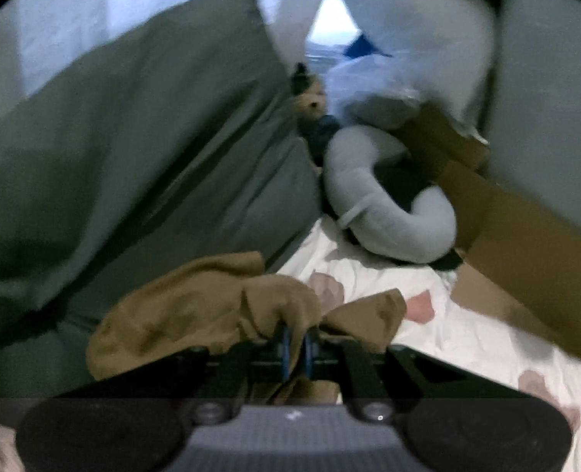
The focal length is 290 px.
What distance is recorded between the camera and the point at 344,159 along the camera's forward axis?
39.4cm

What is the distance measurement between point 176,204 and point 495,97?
0.549 metres

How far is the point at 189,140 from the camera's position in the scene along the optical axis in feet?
0.864

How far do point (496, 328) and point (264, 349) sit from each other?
509 millimetres

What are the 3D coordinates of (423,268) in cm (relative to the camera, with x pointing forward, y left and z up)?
(43.6, -21.8, -5.1)

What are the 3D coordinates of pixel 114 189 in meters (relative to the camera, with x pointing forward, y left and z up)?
(0.223, 0.157, 0.045)

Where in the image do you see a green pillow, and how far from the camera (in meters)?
(142, 142), 0.231 meters

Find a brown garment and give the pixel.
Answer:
(189, 312)

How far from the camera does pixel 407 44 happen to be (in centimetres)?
35.6

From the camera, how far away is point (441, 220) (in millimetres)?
411

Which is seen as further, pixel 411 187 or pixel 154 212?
pixel 411 187

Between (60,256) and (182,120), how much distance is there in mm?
173

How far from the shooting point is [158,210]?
0.863 ft

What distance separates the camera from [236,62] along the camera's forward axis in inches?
11.19

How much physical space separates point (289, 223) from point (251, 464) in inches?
14.42

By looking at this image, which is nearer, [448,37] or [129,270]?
[129,270]

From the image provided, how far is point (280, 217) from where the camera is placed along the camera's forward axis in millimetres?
387

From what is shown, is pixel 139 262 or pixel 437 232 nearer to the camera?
pixel 139 262

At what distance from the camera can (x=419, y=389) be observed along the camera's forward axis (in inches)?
2.48
